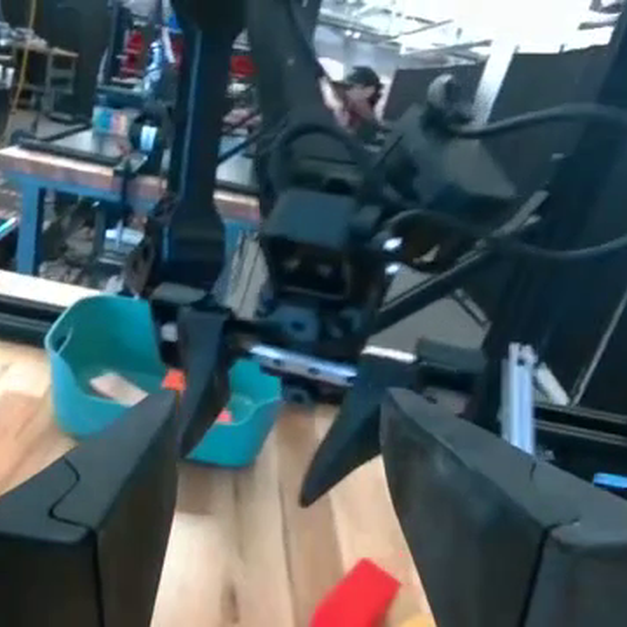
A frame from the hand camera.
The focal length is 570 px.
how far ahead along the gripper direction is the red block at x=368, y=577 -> 18.2 cm
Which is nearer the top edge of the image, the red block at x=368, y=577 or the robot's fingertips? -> the robot's fingertips
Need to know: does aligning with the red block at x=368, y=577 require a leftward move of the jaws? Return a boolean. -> false
